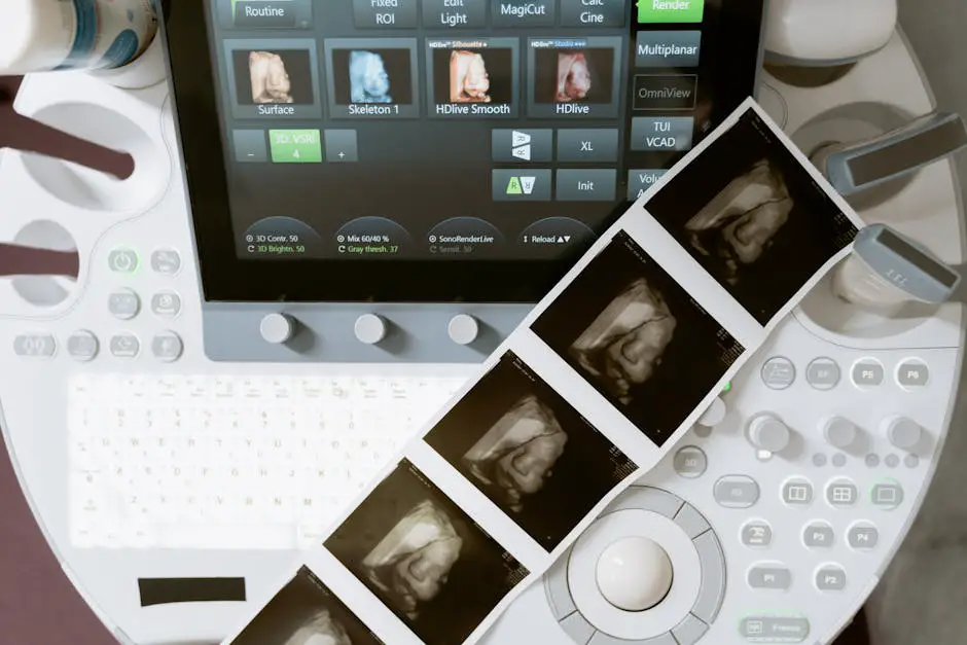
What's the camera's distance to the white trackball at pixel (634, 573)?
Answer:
Close to 75 centimeters.
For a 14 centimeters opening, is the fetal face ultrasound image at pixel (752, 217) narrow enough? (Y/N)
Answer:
Y
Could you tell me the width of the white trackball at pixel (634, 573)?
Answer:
Best guess: 5 centimeters.
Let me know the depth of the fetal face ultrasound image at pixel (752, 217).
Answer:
73 centimeters, roughly.
